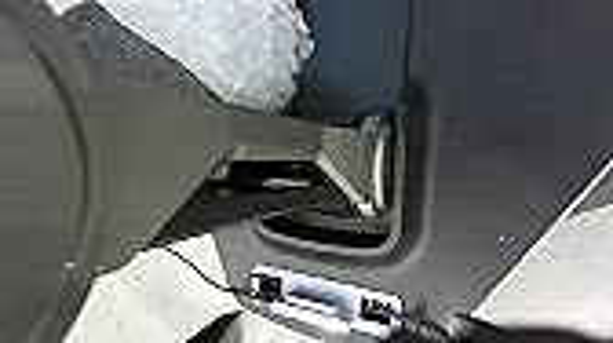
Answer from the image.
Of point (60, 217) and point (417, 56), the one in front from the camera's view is point (60, 217).
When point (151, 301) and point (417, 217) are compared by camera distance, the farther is point (151, 301).
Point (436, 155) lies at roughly 36.4 cm from the camera.
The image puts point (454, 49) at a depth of 35.7 cm.
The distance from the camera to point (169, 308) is 109.3 cm.
